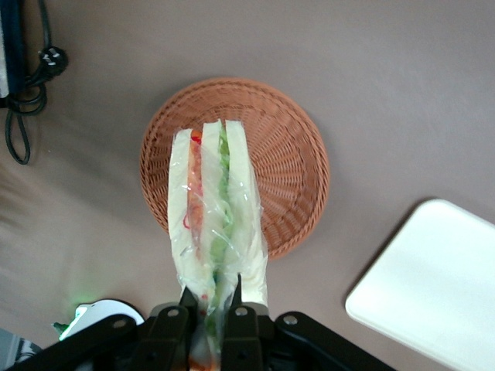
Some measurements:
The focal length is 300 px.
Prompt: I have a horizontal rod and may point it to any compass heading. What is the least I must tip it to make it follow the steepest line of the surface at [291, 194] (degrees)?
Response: 1

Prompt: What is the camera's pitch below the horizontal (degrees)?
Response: 69

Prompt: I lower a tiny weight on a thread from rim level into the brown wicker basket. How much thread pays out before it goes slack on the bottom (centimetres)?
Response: 4.3

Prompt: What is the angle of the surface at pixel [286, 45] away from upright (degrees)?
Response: 90

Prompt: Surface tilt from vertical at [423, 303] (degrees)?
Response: 89

